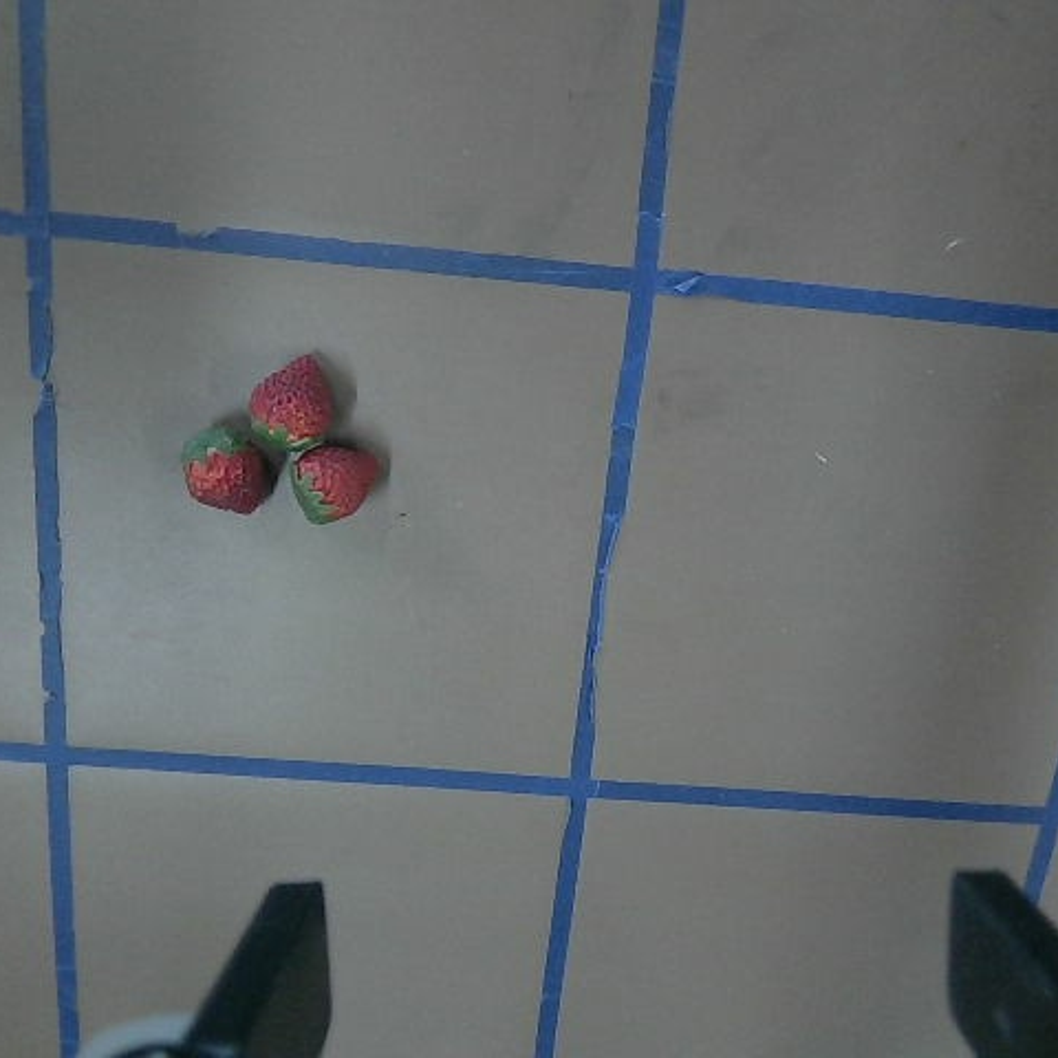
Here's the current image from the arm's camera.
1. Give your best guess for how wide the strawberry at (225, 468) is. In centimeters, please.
4 cm or so.
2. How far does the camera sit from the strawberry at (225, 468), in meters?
It's roughly 0.41 m from the lens.
